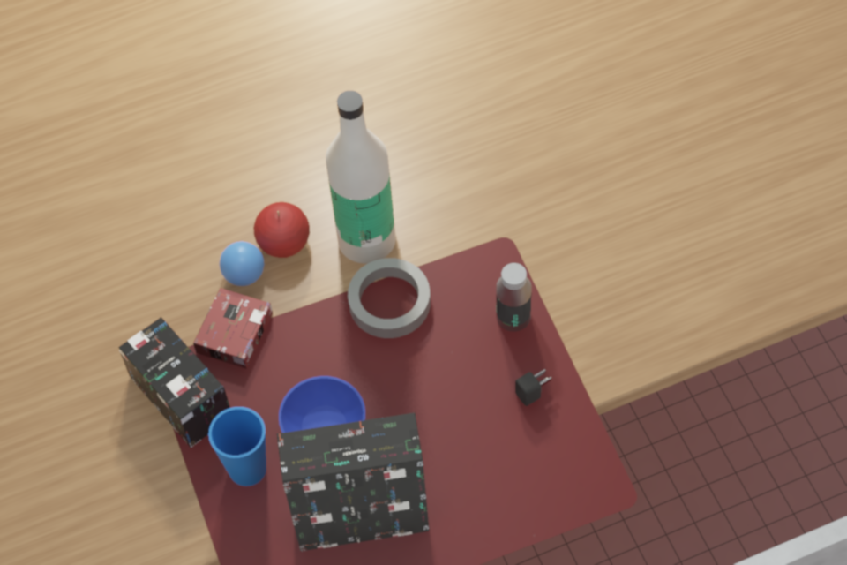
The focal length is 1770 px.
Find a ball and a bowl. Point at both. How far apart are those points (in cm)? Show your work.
Ball: at (241, 263), depth ≈ 223.3 cm
Bowl: at (320, 404), depth ≈ 218.1 cm
Offset in the image plane ≈ 20.2 cm
Depth offset = 223.3 - 218.1 = 5.2 cm
Straight-line distance = √(offset in the image plane² + depth offset²) = √(20.2² + 5.2²) = 20.9 cm
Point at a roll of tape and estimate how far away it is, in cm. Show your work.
Position in the image: (389, 271)
Opposite edges: (348, 297), (430, 297)
Span in pixels = 430 - 348 = 82 px
Real span ≈ 10.2 cm
Distance from the camera = focal length · real span / span in pixels = 1770 · 10.2 / 82 = 220.2 cm
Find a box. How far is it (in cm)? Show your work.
Position in the image: (355, 481)
Opposite edges: (285, 493), (423, 471)
Span in pixels = √((423 - 285)² + (493 - 471)²) = 140 px
Real span ≈ 15.4 cm
Distance from the camera = focal length · real span / span in pixels = 1770 · 15.4 / 140 = 194.7 cm
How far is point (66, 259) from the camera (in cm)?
230.8
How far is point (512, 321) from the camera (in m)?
2.21
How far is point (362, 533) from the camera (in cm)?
207.1
